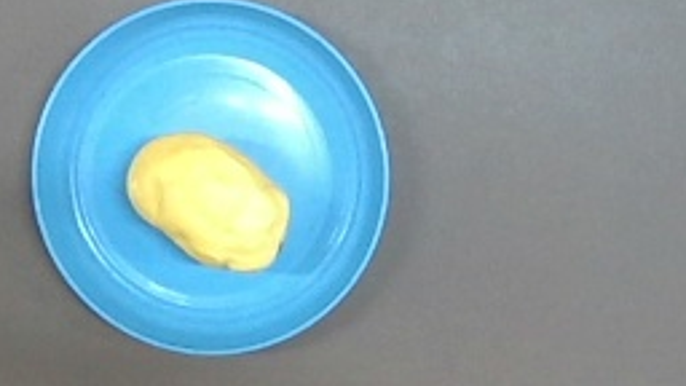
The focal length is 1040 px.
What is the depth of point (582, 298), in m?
0.59
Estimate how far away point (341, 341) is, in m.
0.60
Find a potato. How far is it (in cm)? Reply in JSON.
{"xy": [210, 202], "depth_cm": 54.0}
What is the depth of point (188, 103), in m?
0.57
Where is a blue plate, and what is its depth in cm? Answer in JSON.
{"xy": [325, 97], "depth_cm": 56.5}
